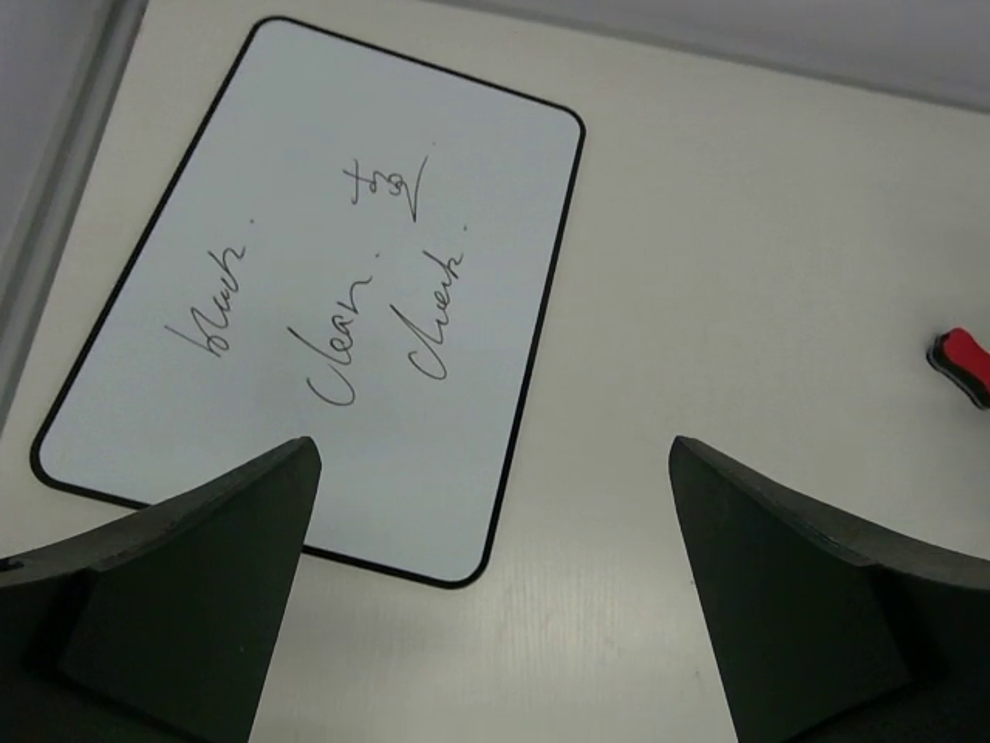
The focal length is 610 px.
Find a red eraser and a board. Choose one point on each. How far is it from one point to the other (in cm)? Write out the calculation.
Red eraser: at (956, 355), depth ≈ 50.7 cm
Board: at (334, 282), depth ≈ 45.0 cm
Offset in the image plane ≈ 51.1 cm
Depth offset = 50.7 - 45.0 = 5.7 cm
Straight-line distance = √(offset in the image plane² + depth offset²) = √(51.1² + 5.7²) = 51.4 cm
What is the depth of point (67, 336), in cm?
40.8
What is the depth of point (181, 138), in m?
0.47
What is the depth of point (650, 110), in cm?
55.9
